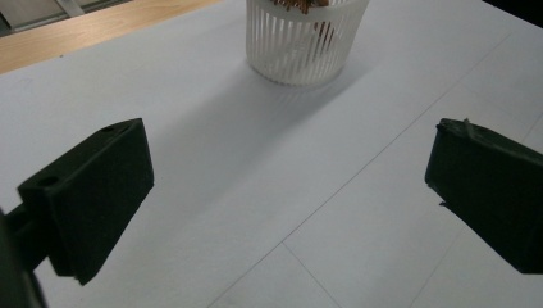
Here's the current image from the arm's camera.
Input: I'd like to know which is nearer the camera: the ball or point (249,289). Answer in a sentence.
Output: This image doesn't seem to have a ball in it.
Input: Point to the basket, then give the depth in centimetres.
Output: (301,39), 25.3 centimeters
